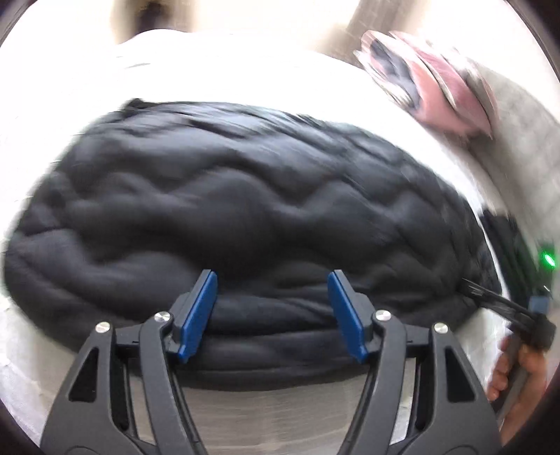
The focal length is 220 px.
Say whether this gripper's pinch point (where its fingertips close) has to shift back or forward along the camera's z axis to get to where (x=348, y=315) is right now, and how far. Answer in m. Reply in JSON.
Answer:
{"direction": "back", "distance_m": 0.048}

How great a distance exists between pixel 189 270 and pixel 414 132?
832mm

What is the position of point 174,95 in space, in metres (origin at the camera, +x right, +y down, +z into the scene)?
(-0.191, -0.245, 0.336)

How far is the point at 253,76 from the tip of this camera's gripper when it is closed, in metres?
0.567

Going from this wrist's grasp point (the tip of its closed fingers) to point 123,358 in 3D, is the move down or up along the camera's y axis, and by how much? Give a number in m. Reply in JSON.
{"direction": "down", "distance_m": 0.019}

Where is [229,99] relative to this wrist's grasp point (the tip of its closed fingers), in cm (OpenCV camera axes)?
(-8.3, -27.0, 23.3)

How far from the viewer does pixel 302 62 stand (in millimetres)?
772

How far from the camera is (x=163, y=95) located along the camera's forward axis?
1.084 ft

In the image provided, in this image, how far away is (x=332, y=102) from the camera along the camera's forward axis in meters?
0.519

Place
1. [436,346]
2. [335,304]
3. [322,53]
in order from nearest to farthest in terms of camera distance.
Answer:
[436,346]
[335,304]
[322,53]

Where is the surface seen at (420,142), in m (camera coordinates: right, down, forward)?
(0.503, -0.265, 0.564)

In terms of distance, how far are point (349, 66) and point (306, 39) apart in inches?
36.79

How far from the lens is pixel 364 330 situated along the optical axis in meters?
0.069

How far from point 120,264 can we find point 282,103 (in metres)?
0.430

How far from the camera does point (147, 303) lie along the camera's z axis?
4.27 inches

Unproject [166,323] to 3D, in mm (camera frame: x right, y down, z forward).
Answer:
(-40, 39, 69)

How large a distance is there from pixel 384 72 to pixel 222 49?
841mm

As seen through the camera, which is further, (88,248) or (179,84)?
(179,84)

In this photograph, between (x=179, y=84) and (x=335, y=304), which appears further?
(x=179, y=84)

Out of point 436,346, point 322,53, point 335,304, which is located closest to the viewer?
point 436,346

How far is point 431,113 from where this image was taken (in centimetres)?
67.0

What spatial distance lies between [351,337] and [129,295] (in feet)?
0.408

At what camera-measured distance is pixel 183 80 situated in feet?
1.272

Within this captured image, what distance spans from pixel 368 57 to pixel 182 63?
107.0cm

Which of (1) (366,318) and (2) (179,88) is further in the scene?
(2) (179,88)

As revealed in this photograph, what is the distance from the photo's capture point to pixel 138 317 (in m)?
0.105

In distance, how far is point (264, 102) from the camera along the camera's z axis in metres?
0.393
